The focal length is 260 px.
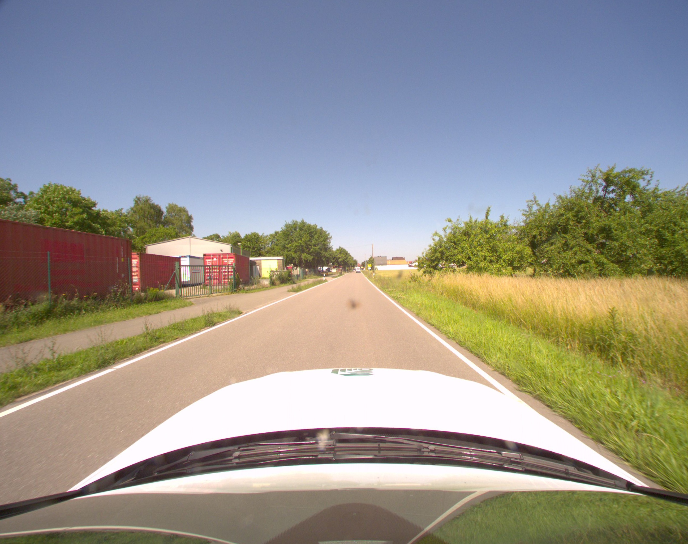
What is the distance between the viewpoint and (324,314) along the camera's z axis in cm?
901

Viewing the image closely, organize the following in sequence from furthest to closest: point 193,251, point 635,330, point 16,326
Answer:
1. point 193,251
2. point 16,326
3. point 635,330

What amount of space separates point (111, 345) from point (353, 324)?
511 cm

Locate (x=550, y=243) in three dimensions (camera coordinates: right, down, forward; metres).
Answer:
(14.92, -2.00, 19.07)

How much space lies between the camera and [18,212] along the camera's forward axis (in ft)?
103

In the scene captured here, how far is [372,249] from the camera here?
61054mm

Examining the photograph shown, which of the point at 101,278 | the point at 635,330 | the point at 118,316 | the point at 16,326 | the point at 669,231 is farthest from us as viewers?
the point at 669,231

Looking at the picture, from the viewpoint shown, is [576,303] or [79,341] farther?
[79,341]

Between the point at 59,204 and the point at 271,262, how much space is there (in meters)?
30.0

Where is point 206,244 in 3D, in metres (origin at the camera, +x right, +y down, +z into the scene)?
(-16.73, -2.99, 30.16)

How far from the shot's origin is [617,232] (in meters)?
13.8

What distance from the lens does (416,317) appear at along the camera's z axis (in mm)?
8339

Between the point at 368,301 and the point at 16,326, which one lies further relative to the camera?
the point at 368,301

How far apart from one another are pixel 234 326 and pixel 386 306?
19.8ft

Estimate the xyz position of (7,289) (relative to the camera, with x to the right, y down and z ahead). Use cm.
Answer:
(-954, 52, 719)

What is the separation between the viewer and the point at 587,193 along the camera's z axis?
55.2ft

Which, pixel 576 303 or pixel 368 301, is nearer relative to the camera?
pixel 576 303

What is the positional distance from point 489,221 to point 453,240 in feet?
8.07

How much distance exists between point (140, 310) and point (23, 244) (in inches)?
138

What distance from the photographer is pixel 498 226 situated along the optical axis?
1681cm

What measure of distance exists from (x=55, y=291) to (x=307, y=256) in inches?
1911

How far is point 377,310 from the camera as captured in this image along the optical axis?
387 inches

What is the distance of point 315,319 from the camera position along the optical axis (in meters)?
8.21
